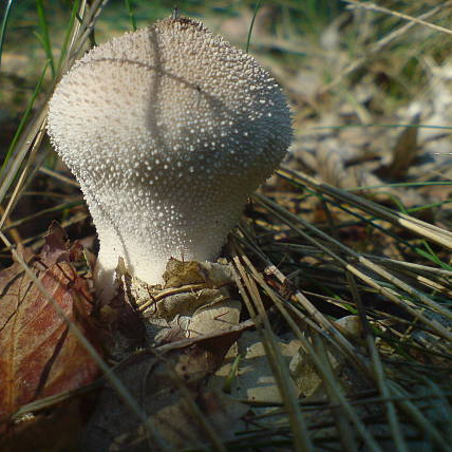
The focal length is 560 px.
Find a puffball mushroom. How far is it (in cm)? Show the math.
Location: (166, 143)
Opposite edges: (111, 295), (202, 24)
Apparent size = sqrt((202 - 111)**2 + (295 - 24)**2) = 286 px
Physical size ~ 5.8 cm
Distance = focal length * physical size / apparent size = 560 * 5.8 / 286 = 11.4 cm
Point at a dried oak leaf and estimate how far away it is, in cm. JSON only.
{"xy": [13, 352], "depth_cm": 11.4}
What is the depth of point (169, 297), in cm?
12.4
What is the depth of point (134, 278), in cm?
13.1
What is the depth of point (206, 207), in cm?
12.2
